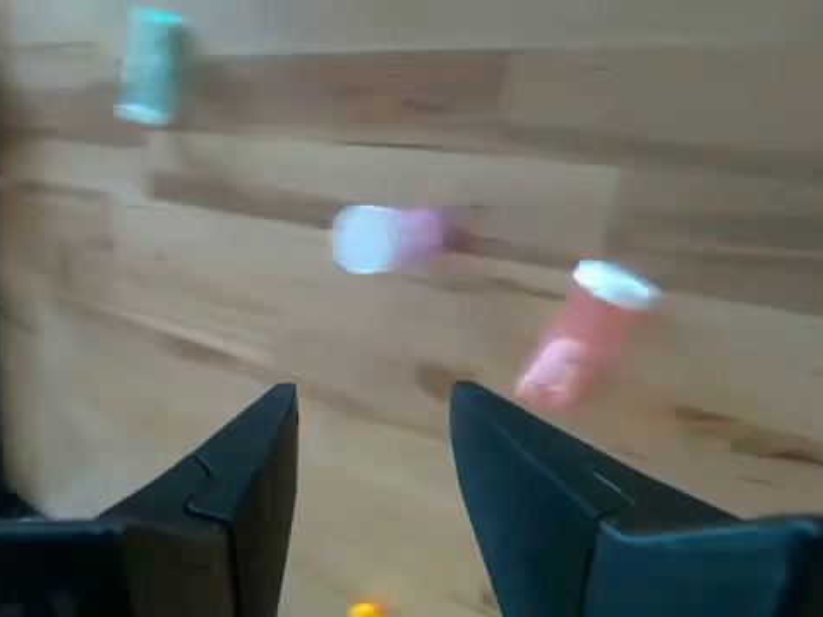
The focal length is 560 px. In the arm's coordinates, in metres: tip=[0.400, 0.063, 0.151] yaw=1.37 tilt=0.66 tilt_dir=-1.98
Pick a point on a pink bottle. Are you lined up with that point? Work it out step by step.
Pink bottle: at (611, 299)
Spot straight below the gripper: (582, 286)
Gap right in the image ≈ 0.011 m
Gap up in the image ≈ -0.004 m
Image right, in the arm's axes = (cos(yaw), sin(yaw)) = (cos(1.37), sin(1.37)) = (0.199, 0.980)
Image up, in the arm's axes = (-sin(yaw), cos(yaw)) = (-0.980, 0.199)
Move = gap right × image right + gap up × image up = 0.011 × (0.199, 0.980) + (-0.004) × (-0.980, 0.199) = (0.006, 0.010) m
Target = tip + move = (0.400, 0.063) + (0.006, 0.010) = (0.406, 0.073) m
Length of the move = √(0.006² + 0.010²) = 0.012 m
Lined up (within 0.02 m)? 0.012 < 0.02, so yes
